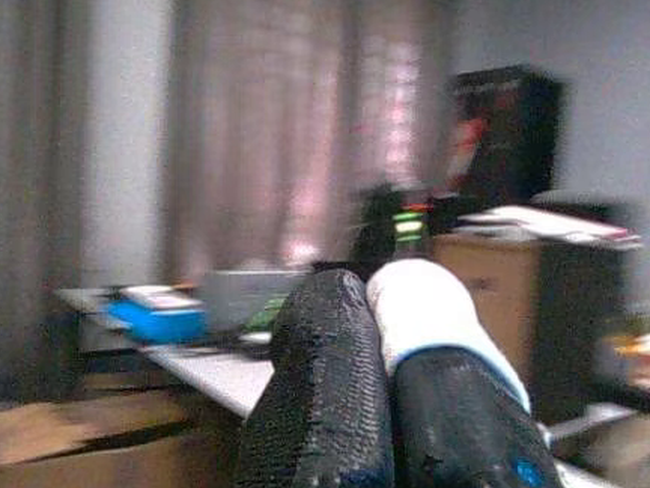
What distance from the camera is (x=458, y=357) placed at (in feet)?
0.23

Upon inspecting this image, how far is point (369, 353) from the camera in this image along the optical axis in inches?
2.88

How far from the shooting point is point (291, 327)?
78mm

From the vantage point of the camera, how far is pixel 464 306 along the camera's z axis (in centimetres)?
8.2

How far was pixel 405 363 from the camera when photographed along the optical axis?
2.91 inches

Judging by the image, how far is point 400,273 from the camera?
0.09m
